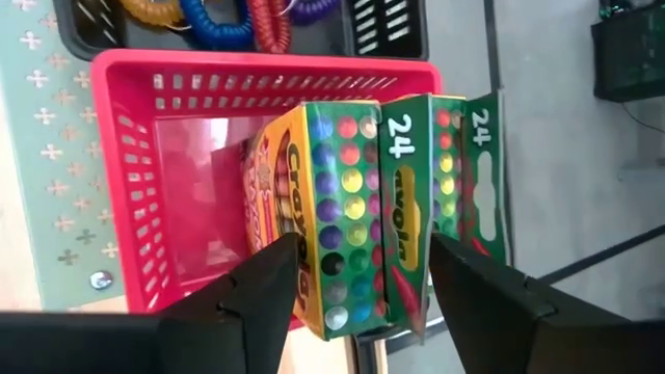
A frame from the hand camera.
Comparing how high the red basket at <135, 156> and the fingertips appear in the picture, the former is higher.
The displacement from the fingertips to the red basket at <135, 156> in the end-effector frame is 3.5 inches left, 0.8 inches up and 1.3 inches forward.
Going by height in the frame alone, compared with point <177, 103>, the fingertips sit lower.
